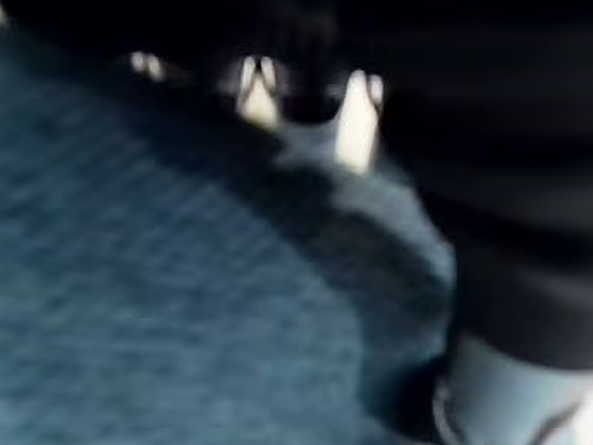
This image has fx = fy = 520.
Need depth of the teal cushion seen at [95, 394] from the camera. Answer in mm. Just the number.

85

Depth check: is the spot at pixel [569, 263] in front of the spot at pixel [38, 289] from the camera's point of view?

Yes

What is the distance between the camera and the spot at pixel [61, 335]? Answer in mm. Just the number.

87

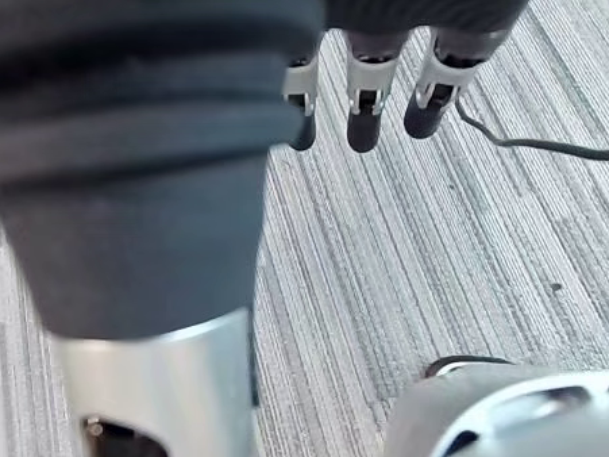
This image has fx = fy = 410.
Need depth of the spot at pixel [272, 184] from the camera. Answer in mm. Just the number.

683

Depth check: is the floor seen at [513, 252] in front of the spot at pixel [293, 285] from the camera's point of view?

Yes

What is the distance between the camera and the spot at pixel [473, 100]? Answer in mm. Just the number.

584

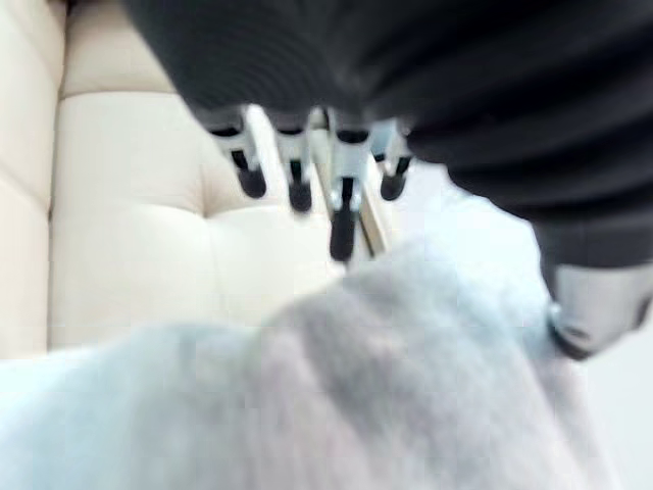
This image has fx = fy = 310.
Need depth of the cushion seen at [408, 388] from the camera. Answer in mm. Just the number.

82

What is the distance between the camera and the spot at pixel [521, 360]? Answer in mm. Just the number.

92

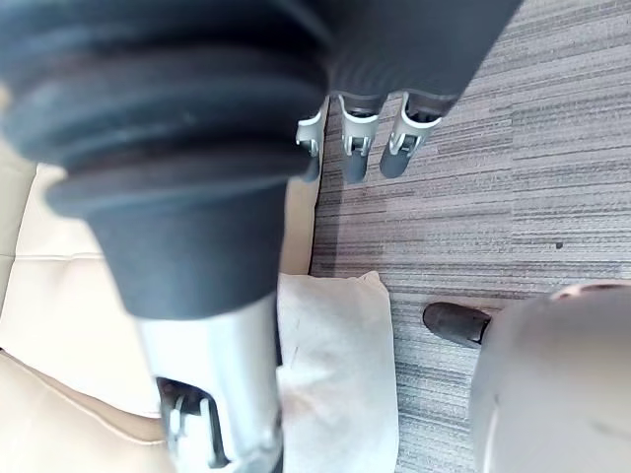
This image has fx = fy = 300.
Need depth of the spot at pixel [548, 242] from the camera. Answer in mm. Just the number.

507

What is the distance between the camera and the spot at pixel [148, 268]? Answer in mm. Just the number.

64

